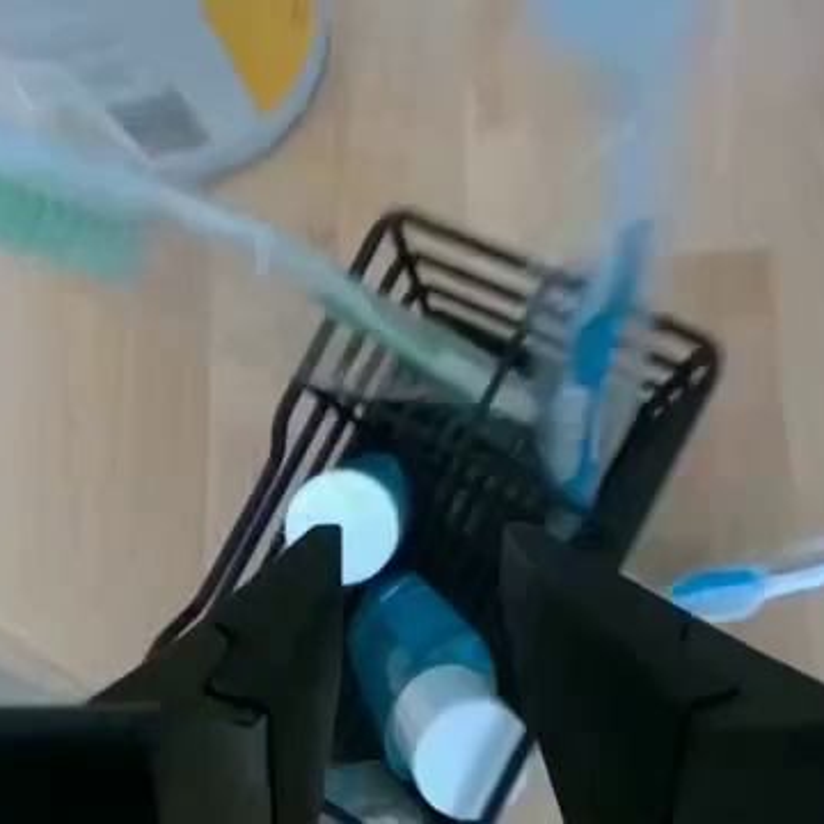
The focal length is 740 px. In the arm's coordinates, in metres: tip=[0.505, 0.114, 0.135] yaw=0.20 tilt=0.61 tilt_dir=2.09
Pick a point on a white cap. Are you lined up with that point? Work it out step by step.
White cap: at (458, 731)
Where the gripper would land if it went straight down: (469, 569)
Offset right in the image: about 0.003 m
Offset up in the image: about -0.032 m
Image right, in the arm's axes = (cos(yaw), sin(yaw)) = (cos(0.20), sin(0.20)) = (0.980, 0.199)
Image up, in the arm's axes = (-sin(yaw), cos(yaw)) = (-0.199, 0.980)
Move = offset right * image right + offset up * image up = 0.003 * (0.980, 0.199) + (-0.032) * (-0.199, 0.980) = (0.009, -0.031) m
Goal = tip + move = (0.505, 0.114) + (0.009, -0.031) = (0.514, 0.083) m
Length of the move = sqrt(0.009^2 + (-0.031)^2) = 0.032 m
Lined up (within 0.02 m)? 0.032 >= 0.02, so no
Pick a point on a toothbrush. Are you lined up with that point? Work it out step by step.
Toothbrush: at (722, 593)
Where the gripper would land if it went straight down: (469, 569)
Offset right in the image: about 0.071 m
Offset up in the image: about -0.008 m
Image right, in the arm's axes = (cos(yaw), sin(yaw)) = (cos(0.20), sin(0.20)) = (0.980, 0.199)
Image up, in the arm's axes = (-sin(yaw), cos(yaw)) = (-0.199, 0.980)
Move = offset right * image right + offset up * image up = 0.071 * (0.980, 0.199) + (-0.008) * (-0.199, 0.980) = (0.071, 0.006) m
Goal = tip + move = (0.505, 0.114) + (0.071, 0.006) = (0.576, 0.120) m
Length of the move = sqrt(0.071^2 + 0.006^2) = 0.071 m
Lined up (within 0.02 m)? 0.071 >= 0.02, so no
